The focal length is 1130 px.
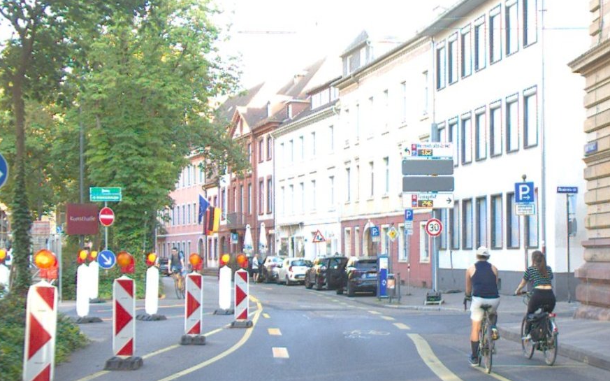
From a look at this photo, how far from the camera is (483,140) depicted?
151ft

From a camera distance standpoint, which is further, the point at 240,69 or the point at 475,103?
the point at 475,103

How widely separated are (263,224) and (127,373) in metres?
61.5

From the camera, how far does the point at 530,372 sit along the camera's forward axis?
15274 mm

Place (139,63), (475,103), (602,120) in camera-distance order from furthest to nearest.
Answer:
(475,103) → (139,63) → (602,120)

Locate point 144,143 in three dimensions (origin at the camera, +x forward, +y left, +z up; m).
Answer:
(40.74, 5.70, 1.58)

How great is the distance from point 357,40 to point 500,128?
24.5 meters

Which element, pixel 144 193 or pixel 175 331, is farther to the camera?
pixel 144 193

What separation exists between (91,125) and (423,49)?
16079 millimetres

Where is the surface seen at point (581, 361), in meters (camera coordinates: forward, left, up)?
(17.14, -4.27, -2.52)

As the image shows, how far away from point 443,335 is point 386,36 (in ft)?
141

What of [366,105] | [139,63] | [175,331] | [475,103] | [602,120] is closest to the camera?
[175,331]

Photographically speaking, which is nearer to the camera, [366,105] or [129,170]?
[129,170]

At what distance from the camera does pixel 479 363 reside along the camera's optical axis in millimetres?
15790

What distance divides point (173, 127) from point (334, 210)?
76.3 ft

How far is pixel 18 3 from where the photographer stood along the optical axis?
56.3ft

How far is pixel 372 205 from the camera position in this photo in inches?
2451

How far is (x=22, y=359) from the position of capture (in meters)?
14.0

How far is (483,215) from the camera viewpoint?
45.9 meters

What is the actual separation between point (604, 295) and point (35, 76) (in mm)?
12595

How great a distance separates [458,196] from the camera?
48620 mm

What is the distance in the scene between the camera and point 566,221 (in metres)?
38.0

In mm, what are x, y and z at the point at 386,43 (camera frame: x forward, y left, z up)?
(64080, -4609, 7870)
